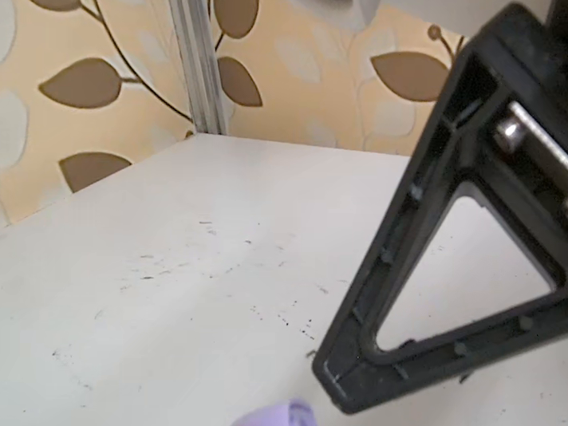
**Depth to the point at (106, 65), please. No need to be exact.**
74 cm

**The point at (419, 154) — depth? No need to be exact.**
12 cm

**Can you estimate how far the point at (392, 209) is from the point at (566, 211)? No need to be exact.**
4 cm

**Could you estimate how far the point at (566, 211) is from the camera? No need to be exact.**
10 cm

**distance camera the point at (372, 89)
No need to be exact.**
73 cm

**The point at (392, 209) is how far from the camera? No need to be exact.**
12 cm

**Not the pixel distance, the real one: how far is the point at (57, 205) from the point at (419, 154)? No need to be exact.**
60 cm

